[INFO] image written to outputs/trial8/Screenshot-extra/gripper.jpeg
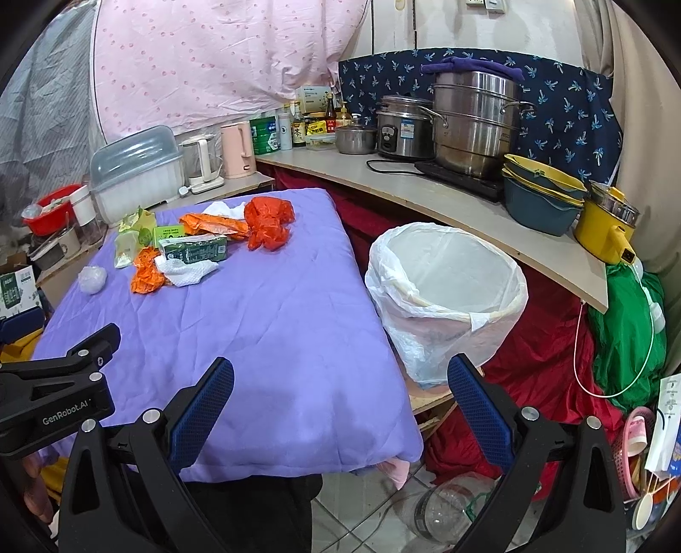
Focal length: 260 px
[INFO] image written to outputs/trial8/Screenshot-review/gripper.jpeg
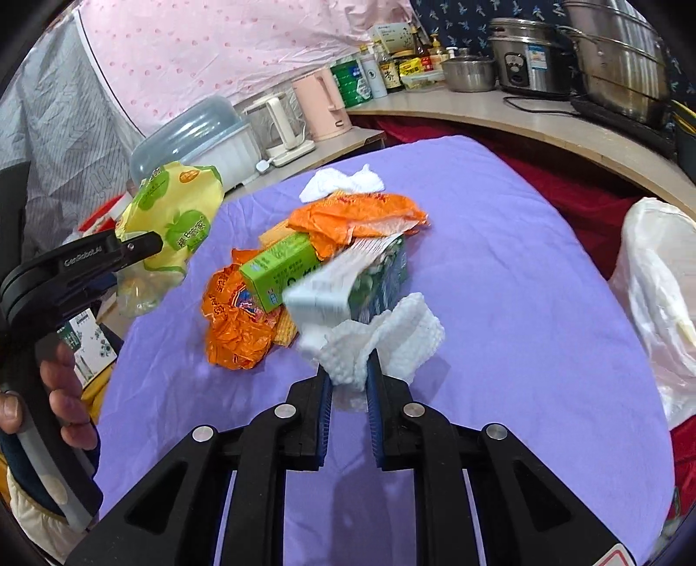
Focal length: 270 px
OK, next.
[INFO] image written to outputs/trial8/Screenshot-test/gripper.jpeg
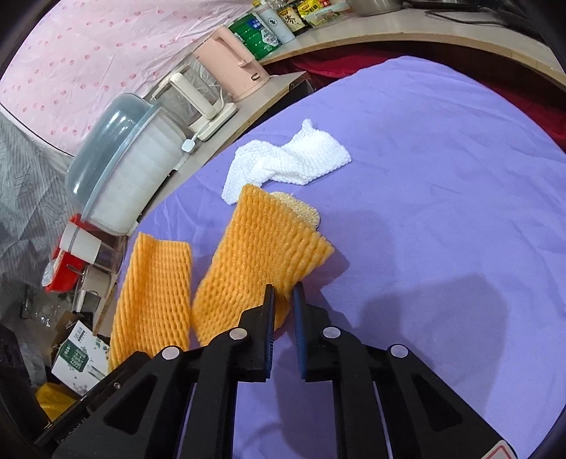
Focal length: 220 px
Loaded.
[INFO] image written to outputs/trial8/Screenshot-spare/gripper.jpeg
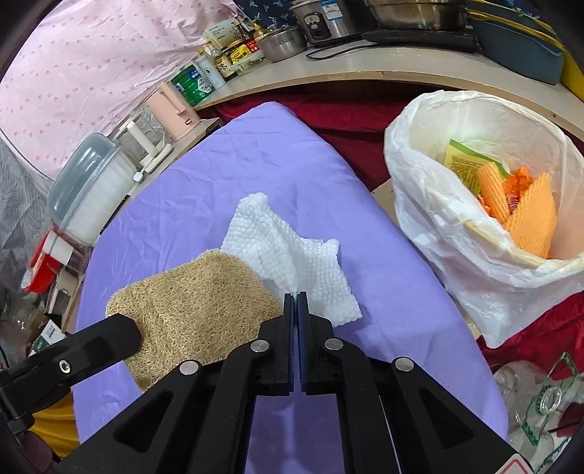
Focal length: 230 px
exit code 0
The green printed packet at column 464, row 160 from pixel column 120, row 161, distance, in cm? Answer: 93.5 cm
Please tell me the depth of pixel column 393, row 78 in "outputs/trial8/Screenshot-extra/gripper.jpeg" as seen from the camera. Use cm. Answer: 95.3 cm
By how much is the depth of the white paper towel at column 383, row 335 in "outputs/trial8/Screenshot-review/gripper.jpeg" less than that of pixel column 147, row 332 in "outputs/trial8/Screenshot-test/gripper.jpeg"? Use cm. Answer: 2.3 cm
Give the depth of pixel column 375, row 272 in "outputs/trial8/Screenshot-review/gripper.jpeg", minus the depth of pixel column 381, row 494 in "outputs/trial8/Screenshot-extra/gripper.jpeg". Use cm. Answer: -50.1 cm
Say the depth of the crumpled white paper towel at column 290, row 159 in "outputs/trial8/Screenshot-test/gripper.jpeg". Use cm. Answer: 18.7 cm
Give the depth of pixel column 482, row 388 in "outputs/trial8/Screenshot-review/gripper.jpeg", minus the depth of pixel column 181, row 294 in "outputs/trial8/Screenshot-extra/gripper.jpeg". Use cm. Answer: -20.2 cm
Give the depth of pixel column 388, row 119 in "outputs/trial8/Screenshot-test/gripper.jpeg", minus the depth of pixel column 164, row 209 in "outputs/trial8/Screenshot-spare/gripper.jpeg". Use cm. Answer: -18.6 cm
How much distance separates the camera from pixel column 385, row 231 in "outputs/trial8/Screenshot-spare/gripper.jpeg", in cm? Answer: 17.0 cm
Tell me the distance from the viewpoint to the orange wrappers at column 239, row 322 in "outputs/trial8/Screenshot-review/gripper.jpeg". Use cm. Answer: 23.2 cm
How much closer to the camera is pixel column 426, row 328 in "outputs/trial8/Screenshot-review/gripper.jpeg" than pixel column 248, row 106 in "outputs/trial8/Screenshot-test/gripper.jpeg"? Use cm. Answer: 37.5 cm
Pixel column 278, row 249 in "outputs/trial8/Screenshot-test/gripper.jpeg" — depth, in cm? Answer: 12.9 cm
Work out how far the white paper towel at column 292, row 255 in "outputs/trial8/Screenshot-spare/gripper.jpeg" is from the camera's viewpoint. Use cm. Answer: 13.4 cm
